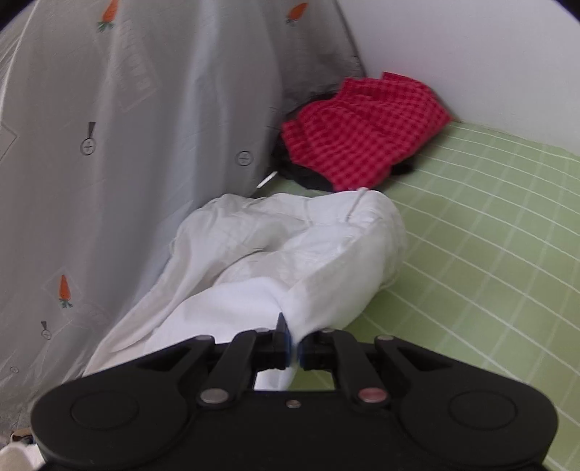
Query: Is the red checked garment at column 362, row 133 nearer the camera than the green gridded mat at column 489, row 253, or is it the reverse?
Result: the green gridded mat
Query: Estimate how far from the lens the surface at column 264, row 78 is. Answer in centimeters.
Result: 38.5cm
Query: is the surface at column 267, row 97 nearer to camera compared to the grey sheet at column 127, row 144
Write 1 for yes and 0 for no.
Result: 0
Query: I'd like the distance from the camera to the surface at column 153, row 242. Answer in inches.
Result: 16.7in
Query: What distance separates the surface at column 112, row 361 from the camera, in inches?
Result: 16.0in
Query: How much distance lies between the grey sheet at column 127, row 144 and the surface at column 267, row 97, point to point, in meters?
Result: 0.245m
